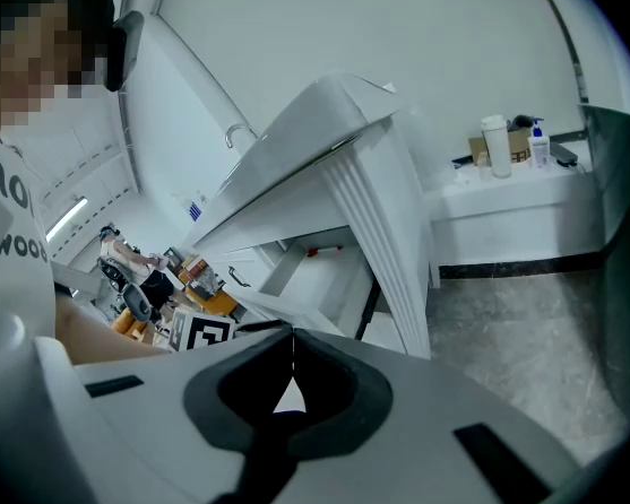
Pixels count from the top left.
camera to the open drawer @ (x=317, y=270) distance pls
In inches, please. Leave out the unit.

16.6

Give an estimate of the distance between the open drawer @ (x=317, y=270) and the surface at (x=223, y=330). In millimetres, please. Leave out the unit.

260

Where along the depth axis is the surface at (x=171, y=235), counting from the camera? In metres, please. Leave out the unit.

3.290

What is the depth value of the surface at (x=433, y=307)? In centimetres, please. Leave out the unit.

64.9

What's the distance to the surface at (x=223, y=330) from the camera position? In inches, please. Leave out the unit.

8.1

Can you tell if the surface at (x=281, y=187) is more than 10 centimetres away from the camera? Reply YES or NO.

YES

